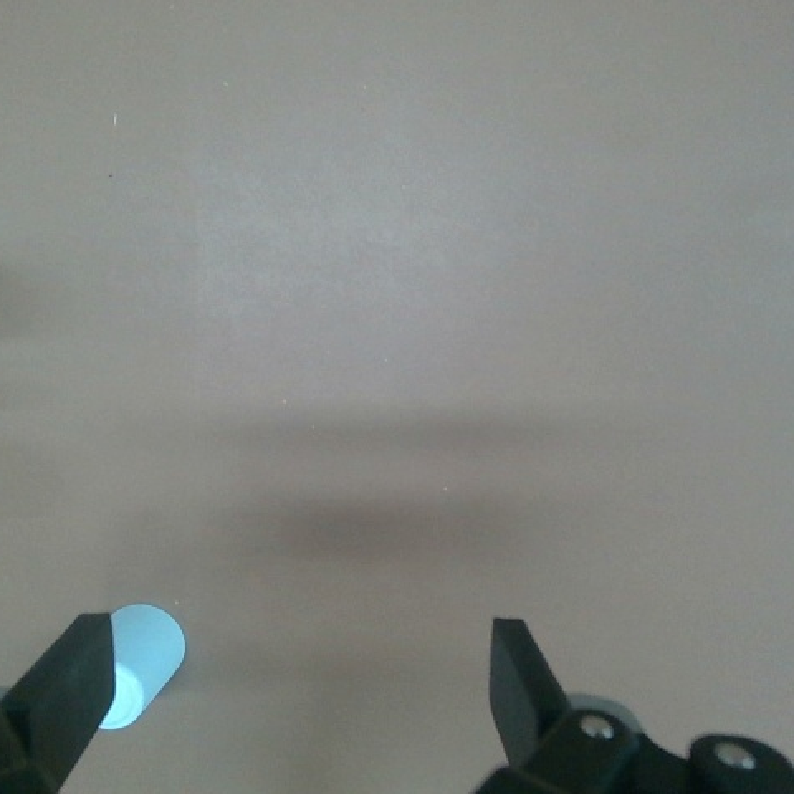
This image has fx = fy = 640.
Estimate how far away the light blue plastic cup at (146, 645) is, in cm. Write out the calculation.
Real size ≈ 9.3 cm
Opposite edges: (139, 716), (151, 605)
Size in the image = √((151 - 139)² + (716 - 605)²) = 112 px
Distance from the camera = focal length × real size / size in the image = 640 × 9.3 / 112 = 53.1 cm
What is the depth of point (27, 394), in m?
0.539
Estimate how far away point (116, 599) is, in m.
0.563
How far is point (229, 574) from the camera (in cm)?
55.8
